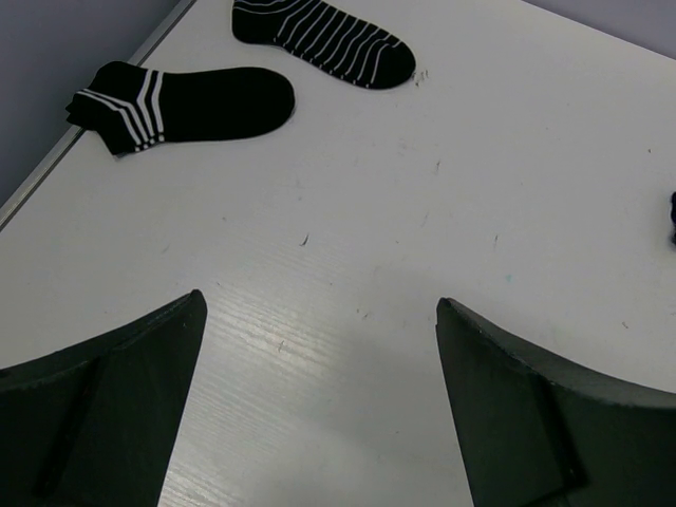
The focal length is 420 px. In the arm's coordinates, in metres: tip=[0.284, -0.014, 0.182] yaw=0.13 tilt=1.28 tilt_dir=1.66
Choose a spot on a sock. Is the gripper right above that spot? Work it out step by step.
Sock: at (139, 108)
Spot straight below the gripper: (300, 369)
Offset right in the picture ≈ -0.153 m
Offset up in the picture ≈ 0.219 m
Picture right, in the arm's axes = (cos(yaw), sin(yaw)) = (cos(0.13), sin(0.13)) = (0.992, 0.130)
Picture up, in the arm's axes = (-sin(yaw), cos(yaw)) = (-0.130, 0.992)
Move = offset right * picture right + offset up * picture up = -0.153 * (0.992, 0.130) + 0.219 * (-0.130, 0.992) = (-0.180, 0.197) m
New position = tip + move = (0.284, -0.014) + (-0.180, 0.197) = (0.104, 0.183) m
Length of the move = sqrt((-0.180)^2 + 0.197^2) = 0.267 m
Lined up (within 0.02 m)? 0.267 >= 0.02, so no
